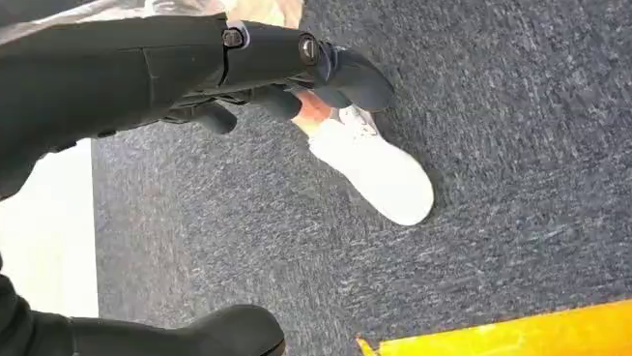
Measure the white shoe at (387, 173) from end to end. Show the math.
True size ≈ 21.1 cm
Edges: (326, 120), (430, 211)
Apparent size = √((430 - 326)² + (211 - 120)²) = 138 px
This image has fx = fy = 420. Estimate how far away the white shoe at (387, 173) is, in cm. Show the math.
Distance = focal length · true size / apparent size = 420 · 21.1 / 138 = 64.2 cm
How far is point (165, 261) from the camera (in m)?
1.17
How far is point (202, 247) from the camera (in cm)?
105.7
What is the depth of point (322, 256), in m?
0.79
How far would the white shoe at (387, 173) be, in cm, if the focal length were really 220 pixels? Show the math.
Distance = focal length · true size / apparent size = 220 · 21.1 / 138 = 33.6 cm
